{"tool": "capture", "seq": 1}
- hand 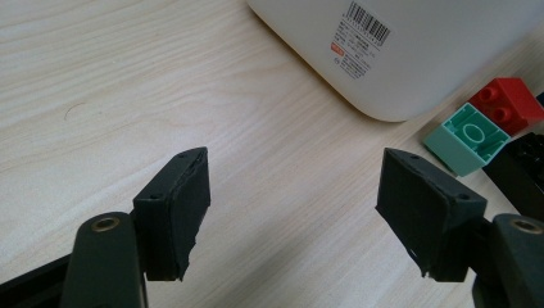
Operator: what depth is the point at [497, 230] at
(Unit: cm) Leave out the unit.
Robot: 6.2
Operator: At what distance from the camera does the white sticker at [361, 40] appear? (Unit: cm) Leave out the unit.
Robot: 14.0
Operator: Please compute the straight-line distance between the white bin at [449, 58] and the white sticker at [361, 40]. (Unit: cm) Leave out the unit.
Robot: 4.1
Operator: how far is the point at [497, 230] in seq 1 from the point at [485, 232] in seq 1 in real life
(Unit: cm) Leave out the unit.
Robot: 0.6
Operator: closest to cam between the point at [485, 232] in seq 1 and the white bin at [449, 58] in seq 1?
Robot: point at [485, 232] in seq 1
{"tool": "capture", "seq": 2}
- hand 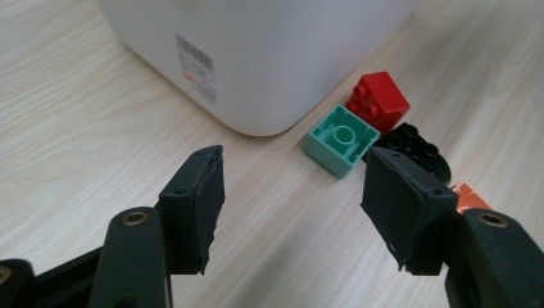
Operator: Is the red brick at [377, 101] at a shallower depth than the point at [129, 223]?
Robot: No
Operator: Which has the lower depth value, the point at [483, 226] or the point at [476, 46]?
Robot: point at [483, 226]
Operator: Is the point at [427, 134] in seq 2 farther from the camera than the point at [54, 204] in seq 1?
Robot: Yes
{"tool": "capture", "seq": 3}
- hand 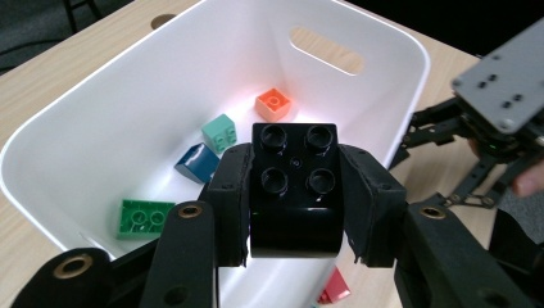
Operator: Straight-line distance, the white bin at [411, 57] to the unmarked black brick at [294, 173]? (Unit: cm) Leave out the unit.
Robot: 18.9
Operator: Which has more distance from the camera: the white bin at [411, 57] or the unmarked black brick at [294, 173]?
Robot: white bin
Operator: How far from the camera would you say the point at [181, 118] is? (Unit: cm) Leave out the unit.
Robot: 28.4
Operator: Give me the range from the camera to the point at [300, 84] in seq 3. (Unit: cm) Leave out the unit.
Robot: 32.8
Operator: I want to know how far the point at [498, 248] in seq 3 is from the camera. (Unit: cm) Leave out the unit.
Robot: 35.4
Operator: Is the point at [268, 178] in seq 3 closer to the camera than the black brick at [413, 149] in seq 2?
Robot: Yes
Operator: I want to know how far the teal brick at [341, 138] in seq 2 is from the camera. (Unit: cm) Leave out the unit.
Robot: 17.4
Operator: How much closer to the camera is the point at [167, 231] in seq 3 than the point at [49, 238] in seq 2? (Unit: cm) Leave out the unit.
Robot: 8.0
